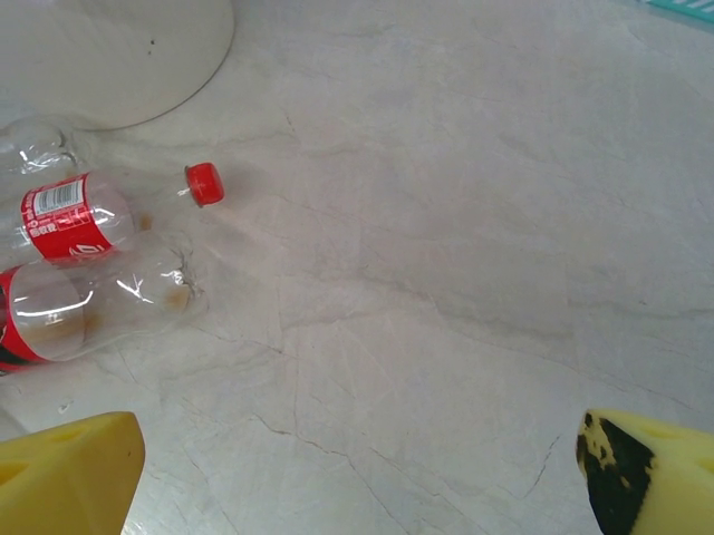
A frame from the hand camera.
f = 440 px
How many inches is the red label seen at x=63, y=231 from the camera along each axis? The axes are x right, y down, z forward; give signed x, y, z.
(-7.8, -1.0, 11.7)
